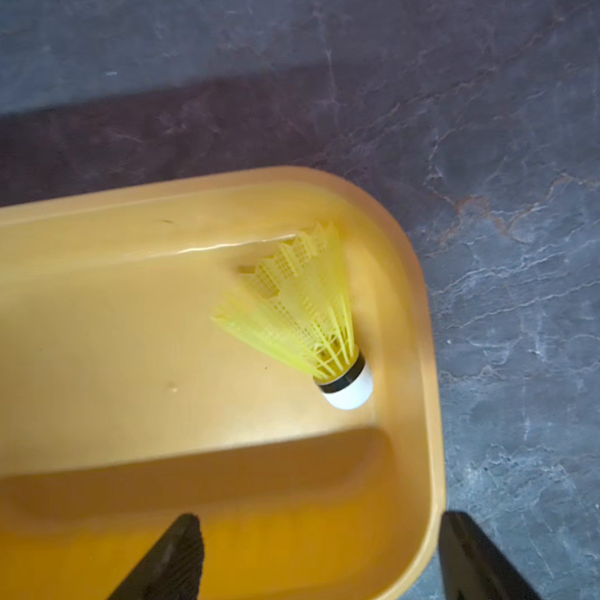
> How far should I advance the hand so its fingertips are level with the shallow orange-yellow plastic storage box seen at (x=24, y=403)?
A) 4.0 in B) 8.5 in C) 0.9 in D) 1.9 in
A)
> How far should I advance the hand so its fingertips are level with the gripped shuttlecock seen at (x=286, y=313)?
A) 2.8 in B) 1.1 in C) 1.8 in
A)
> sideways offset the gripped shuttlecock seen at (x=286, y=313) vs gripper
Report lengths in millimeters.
left by 14 mm
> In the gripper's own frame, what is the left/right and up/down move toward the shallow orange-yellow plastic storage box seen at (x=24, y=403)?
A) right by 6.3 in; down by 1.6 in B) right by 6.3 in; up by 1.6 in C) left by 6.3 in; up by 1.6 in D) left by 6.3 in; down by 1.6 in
D)
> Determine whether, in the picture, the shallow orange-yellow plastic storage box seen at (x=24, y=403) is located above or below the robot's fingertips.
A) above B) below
A)
